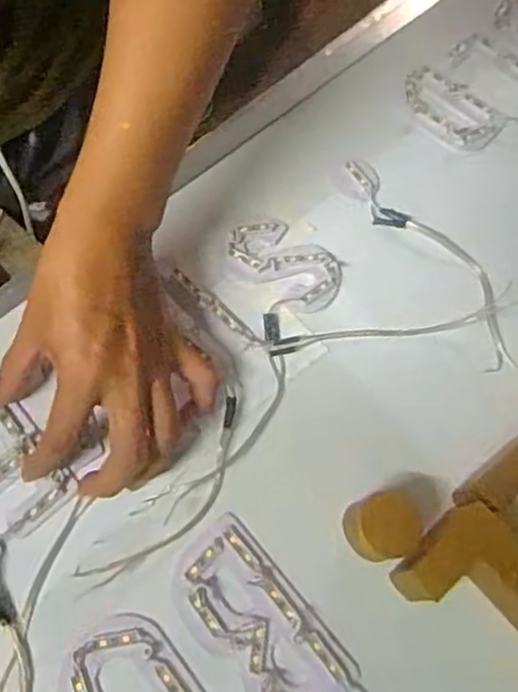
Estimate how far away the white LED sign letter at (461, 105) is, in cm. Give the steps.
Edges: (407, 77), (492, 141)
True span ≈ 8.2 cm
Span in pixels = sqrt((492 - 407)^2 + (141 - 77)^2) = 106 px
Focal length ≈ 670 px
Distance = focal length * true span / span in pixels = 670 * 8.2 / 106 = 51.8 cm
